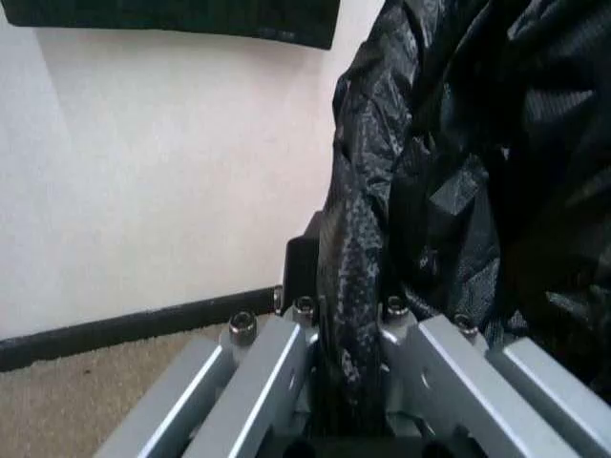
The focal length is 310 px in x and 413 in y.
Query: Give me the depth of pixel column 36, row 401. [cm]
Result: approximately 47.3 centimeters
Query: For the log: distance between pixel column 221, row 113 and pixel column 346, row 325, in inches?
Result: approximately 14.2 inches
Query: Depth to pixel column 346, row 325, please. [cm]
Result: approximately 8.7 centimeters
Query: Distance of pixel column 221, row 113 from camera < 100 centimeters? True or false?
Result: true
